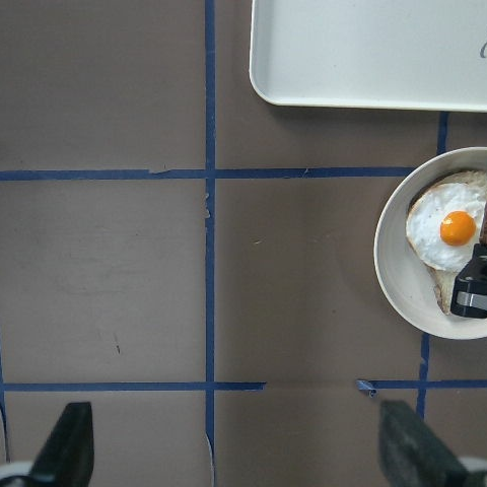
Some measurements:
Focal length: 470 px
Work out how far the plate located at column 403, row 276 is from the camera's viewpoint.
A) 50 centimeters
B) 97 centimeters
C) 188 centimeters
D) 364 centimeters
Answer: A)
Could you work out how far sideways the hand has to go to line up with the plate located at column 403, row 276?
A) 21 centimeters right
B) 21 centimeters left
Answer: A)
